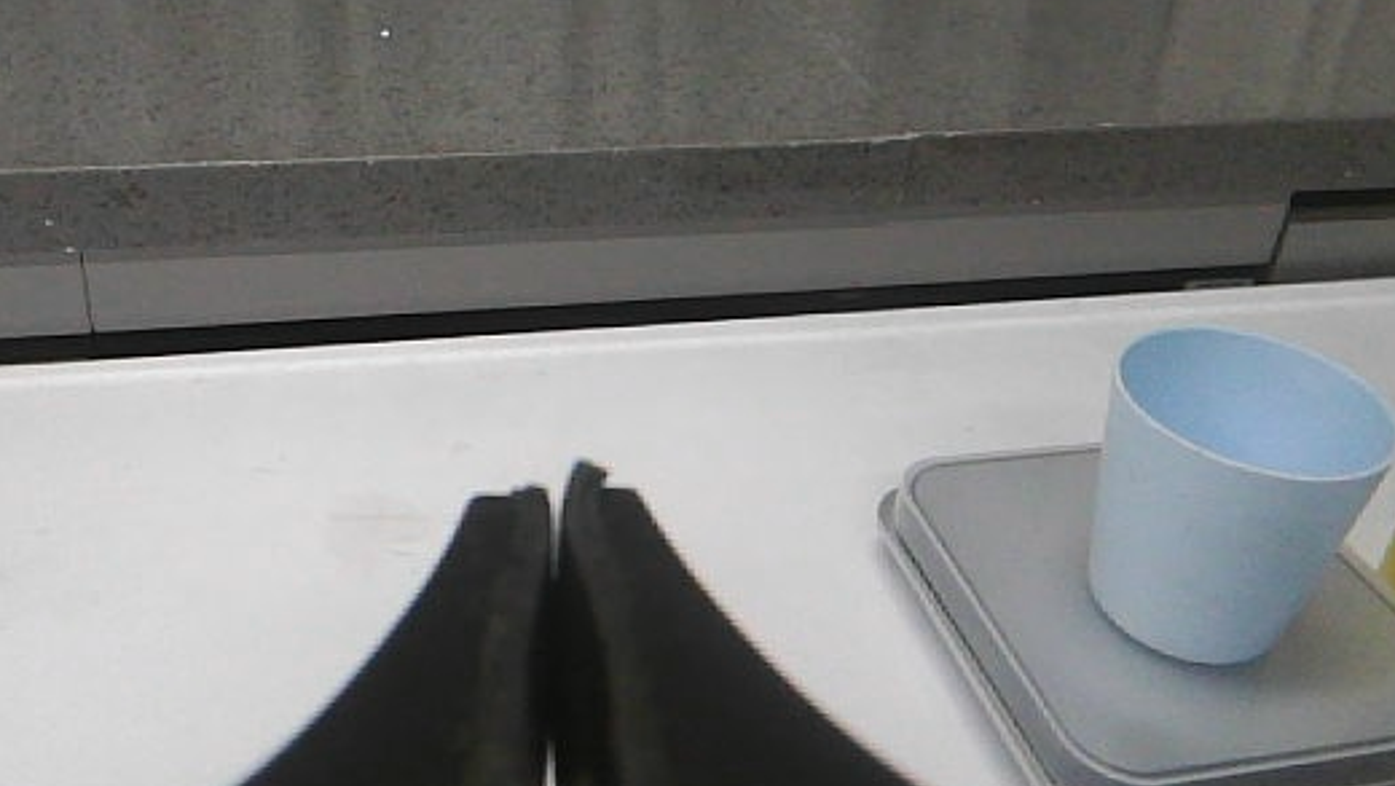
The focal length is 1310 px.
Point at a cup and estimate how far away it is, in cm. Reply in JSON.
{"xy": [1286, 425], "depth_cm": 40.4}
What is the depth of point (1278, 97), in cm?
65.2
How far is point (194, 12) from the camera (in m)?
0.718
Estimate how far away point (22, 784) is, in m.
0.399
